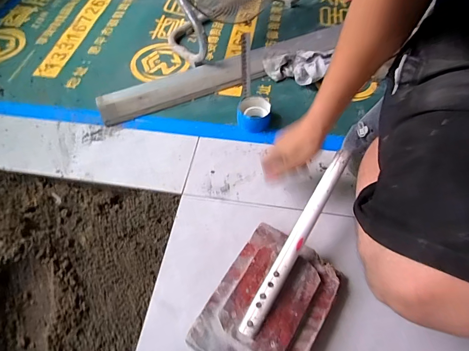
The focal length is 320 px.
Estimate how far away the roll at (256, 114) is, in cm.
73.4
